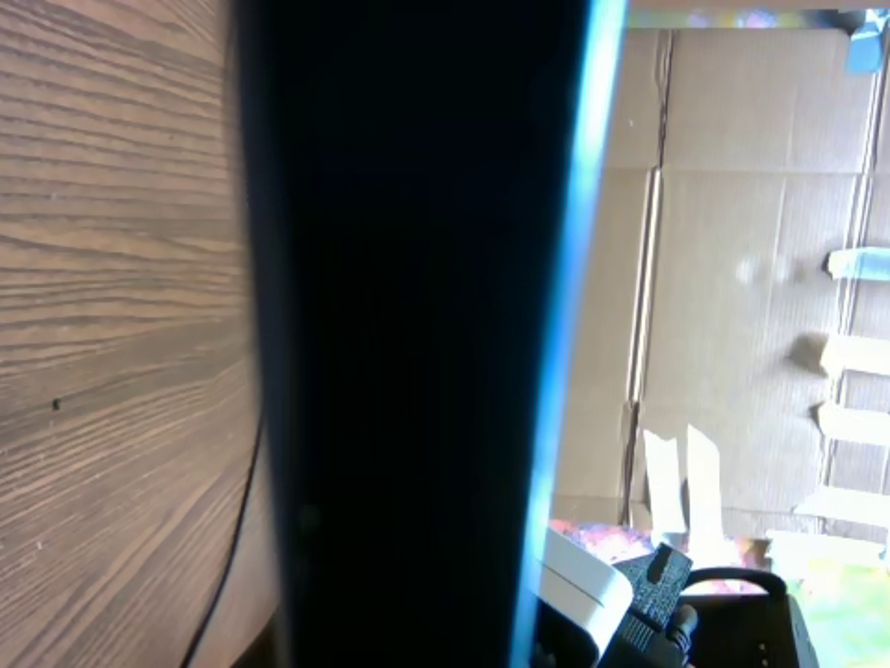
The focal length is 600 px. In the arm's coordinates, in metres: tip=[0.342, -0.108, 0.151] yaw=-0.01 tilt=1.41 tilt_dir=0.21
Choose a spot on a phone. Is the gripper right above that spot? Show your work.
Phone: pixel (412, 334)
Where the gripper would land: left of the image
Error right in the image ~ -0.027 m, ignoring height (the point only appears right of the landing spot because of the viewpoint)
Error up in the image ~ 0.042 m
Image right, in the arm's axes = (cos(yaw), sin(yaw)) = (cos(-0.01), sin(-0.01)) = (1.000, -0.010)
Image up, in the arm's axes = (-sin(yaw), cos(yaw)) = (0.010, 1.000)
Move = error right * image right + error up * image up = -0.027 * (1.000, -0.010) + 0.042 * (0.010, 1.000) = (-0.027, 0.042) m
New position = tip + move = (0.342, -0.108) + (-0.027, 0.042) = (0.315, -0.066) m
Length of the move = sqrt((-0.027)**2 + 0.042**2) = 0.050 m
Lined up (within 0.02 m)? 0.050 >= 0.02, so no
